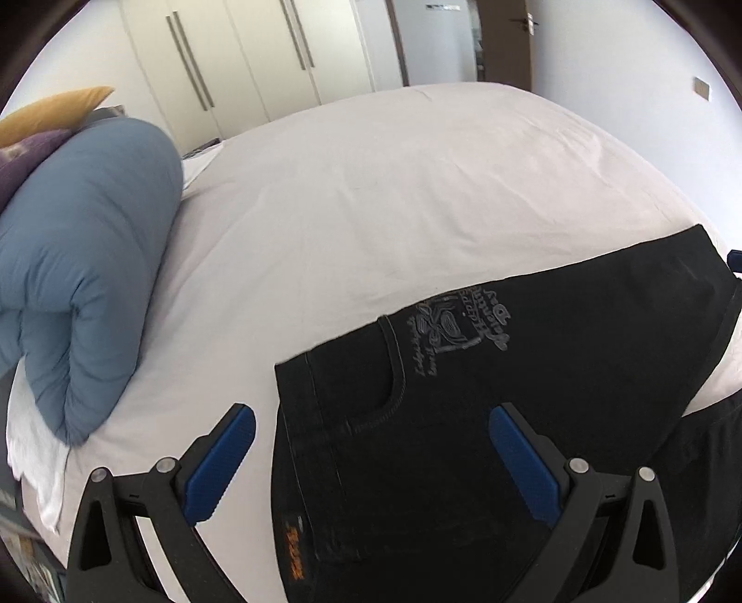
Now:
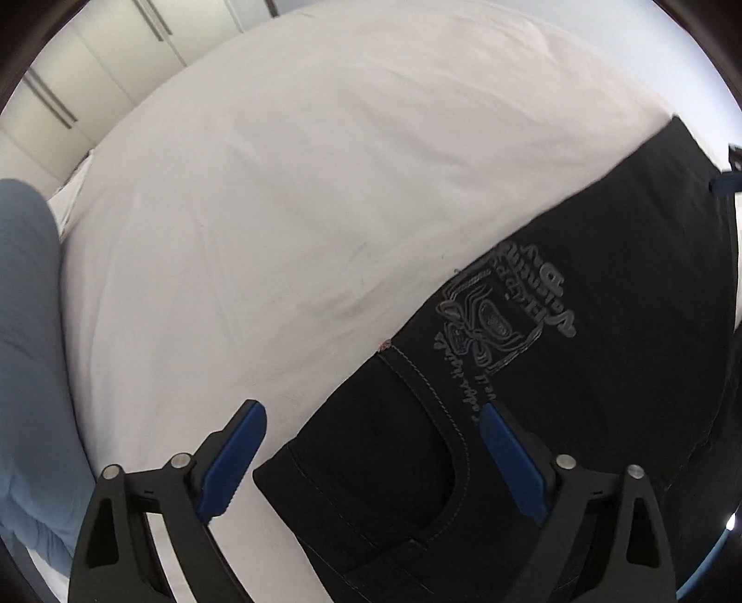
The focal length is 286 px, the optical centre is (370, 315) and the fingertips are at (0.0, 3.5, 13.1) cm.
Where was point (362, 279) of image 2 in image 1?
[388, 287]
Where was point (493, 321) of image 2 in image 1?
[449, 324]
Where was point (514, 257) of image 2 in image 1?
[477, 294]
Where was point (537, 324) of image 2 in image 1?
[479, 335]
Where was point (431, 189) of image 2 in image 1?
[446, 251]
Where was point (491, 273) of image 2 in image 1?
[458, 298]
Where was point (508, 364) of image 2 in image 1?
[450, 351]
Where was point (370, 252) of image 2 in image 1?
[398, 275]
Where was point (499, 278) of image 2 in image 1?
[462, 302]
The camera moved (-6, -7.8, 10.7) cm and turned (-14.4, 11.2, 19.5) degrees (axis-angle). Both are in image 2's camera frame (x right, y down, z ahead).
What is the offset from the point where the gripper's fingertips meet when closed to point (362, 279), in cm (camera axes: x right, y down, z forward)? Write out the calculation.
Match in image 1: (388, 287)
Lens distortion: small
With the camera's turn undone = (388, 287) rotated by (14.4, -11.2, -19.5) degrees = (308, 217)
Parallax in y = 217 - 279 = -62 px
Pixels from centre = 217 - 315 = -98 px
Depth = (focal length * move down - pixels from centre * move ahead) / parallax = (286 * (-7.8) - (-98) * 10.7) / (-62) = (-2230.8 - (-1048.6)) / (-62) = -1182.2 / (-62) = 19.1 cm
Right of the camera = (x - centre x) * depth / focal length = (362 - 370) * 19.1 / 286 = -0.5 cm
Down from the camera = (y - centre y) * depth / focal length = (279 - 315) * 19.1 / 286 = -2.4 cm
Offset = (right, down, depth) - fingertips = (-0.5, -2.4, 19.1) - (0.0, 3.5, 13.1) = (-0.5, -5.9, 6.0) cm
Between the fingers? no
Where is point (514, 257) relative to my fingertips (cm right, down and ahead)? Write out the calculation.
Match in image 1: (477, 294)
Lens distortion: too large to triangulate
Estimated depth ≈ 15.6 cm
Right of the camera ≈ 8.9 cm
Down from the camera ≈ -3.6 cm
Offset = (right, down, depth) - fingertips = (8.9, -3.6, 15.6) - (0.0, 3.5, 13.1) = (8.9, -7.1, 2.5) cm
Between the fingers? no
